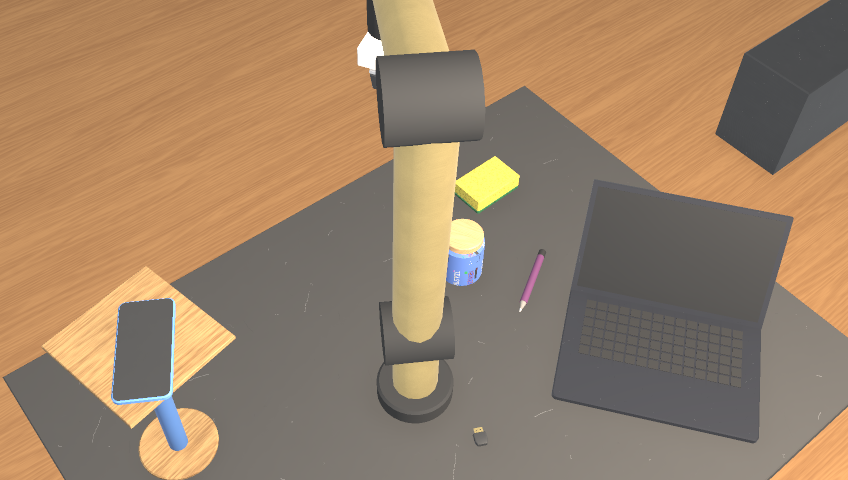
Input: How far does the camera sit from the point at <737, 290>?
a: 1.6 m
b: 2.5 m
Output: a
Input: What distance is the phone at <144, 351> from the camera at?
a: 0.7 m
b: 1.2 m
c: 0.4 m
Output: b
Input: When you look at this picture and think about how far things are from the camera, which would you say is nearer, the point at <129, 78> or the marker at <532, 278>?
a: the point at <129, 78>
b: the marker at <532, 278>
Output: b
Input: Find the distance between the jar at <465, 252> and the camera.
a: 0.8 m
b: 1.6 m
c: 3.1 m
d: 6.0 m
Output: b
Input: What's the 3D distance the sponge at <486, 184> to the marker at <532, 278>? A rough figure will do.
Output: 0.2 m.
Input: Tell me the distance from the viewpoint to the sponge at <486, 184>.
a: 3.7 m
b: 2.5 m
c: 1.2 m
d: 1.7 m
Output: d
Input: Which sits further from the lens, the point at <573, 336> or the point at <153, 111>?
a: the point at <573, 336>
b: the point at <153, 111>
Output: b
